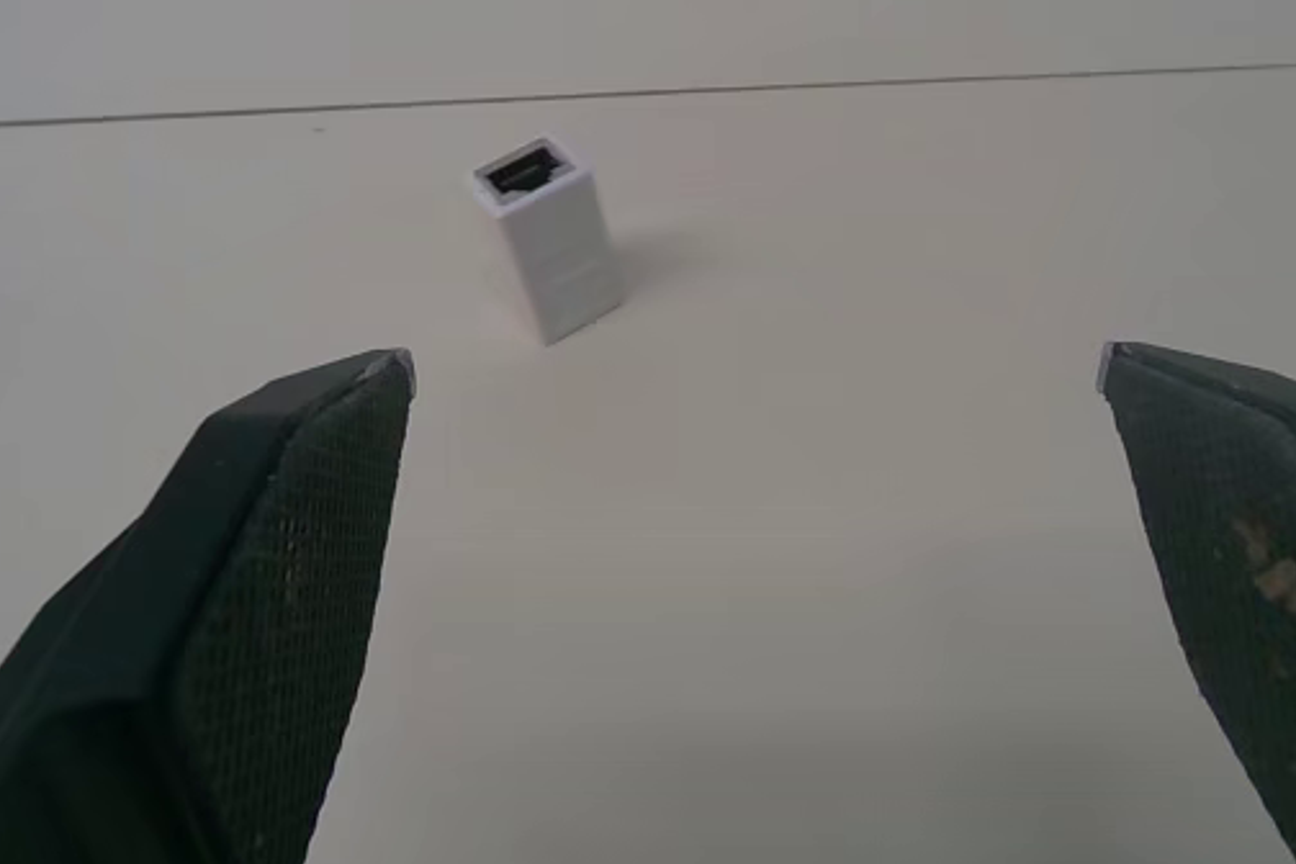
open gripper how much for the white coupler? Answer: around 0.020m
